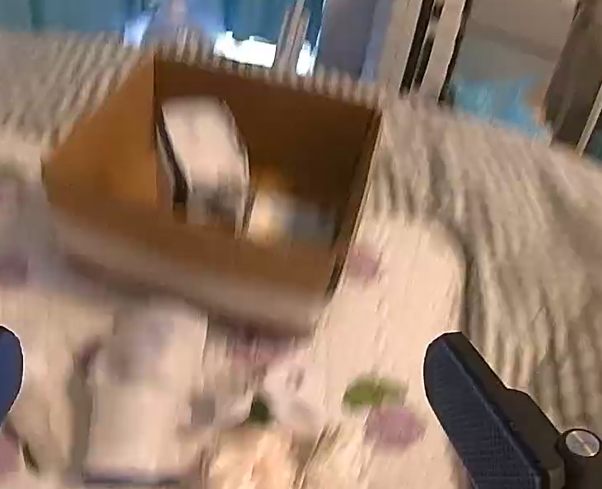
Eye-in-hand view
Query: How far off is the surface at x=175, y=165 from whoever took this picture? Give it in centimetres. Tell me briefly.
Result: It's roughly 32.7 cm from the lens.
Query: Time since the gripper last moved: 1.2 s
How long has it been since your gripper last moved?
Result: 1.2 seconds
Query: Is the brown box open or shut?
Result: The brown box is open at the top.
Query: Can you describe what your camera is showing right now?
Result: The view is blurry, with an open brown box holding a whitish, dark-edged item and something else less clear. The box sits on pale fabric with a purple and green floral pattern, next to a ribbed grey-beige cover, and some blurred pale items lie in front of it. Dark gripper fingers show at the left and right edges, and there is something blue in the background.
Query: Say the depth of the point at x=143, y=393. Give it in centimetres. Tell me briefly.
Result: Roughly 29.3 cm from the viewpoint.
Query: Which of these is closer to the viewer: the surface at x=41, y=247 or the surface at x=278, y=445? Tell me briefly.
Result: The surface at x=278, y=445.
Query: distance camera the surface at x=176, y=382
Give it in centimetres. Tell me briefly.
Result: I'd estimate 30.9 cm.
